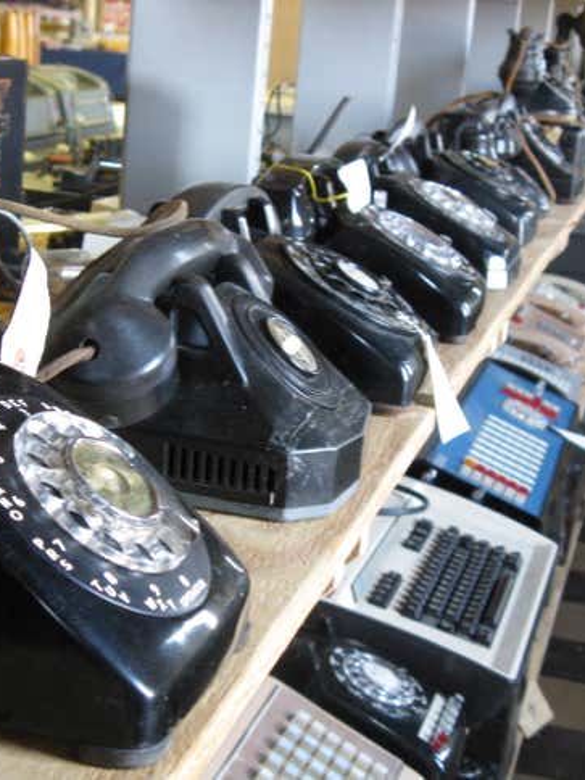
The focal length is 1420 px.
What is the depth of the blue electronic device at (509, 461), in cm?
259.0
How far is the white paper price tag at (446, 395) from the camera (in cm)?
138.5
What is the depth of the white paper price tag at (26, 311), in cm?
94.6
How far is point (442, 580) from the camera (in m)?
2.057
